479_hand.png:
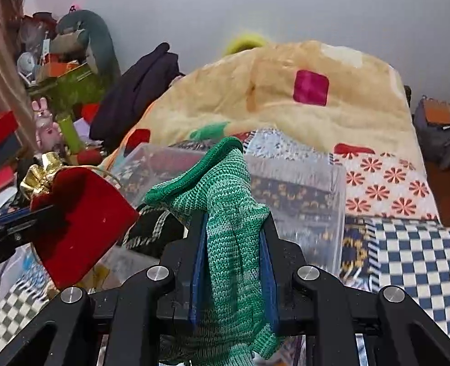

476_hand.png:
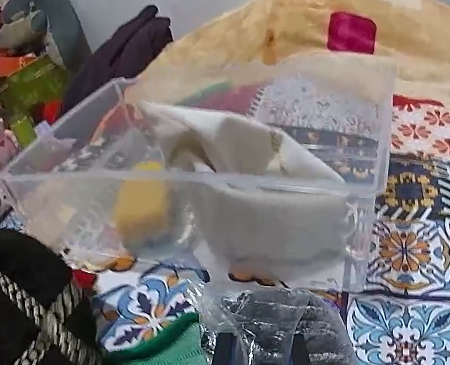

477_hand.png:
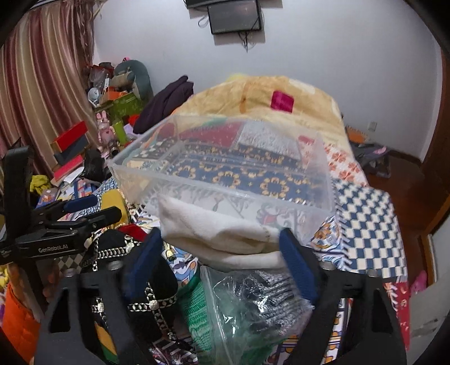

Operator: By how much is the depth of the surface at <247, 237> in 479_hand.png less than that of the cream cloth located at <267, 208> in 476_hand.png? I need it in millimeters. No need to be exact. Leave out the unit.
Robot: 72
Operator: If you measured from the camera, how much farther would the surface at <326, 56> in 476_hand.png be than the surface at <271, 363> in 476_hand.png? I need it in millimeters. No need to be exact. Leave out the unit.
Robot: 490
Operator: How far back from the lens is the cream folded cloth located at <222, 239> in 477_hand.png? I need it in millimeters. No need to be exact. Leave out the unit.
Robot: 102
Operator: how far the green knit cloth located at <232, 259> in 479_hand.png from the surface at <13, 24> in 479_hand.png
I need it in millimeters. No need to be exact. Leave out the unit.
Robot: 2356
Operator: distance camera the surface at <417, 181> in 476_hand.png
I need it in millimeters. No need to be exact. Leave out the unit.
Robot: 259
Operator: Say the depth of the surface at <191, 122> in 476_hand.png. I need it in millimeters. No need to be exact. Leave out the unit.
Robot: 184
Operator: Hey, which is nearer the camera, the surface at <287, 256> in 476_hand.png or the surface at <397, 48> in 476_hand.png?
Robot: surface at <287, 256> in 476_hand.png
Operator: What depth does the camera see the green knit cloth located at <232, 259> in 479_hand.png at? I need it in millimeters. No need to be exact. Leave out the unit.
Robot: 100
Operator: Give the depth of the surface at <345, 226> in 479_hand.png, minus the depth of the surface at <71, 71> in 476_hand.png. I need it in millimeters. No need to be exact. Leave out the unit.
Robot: -1428
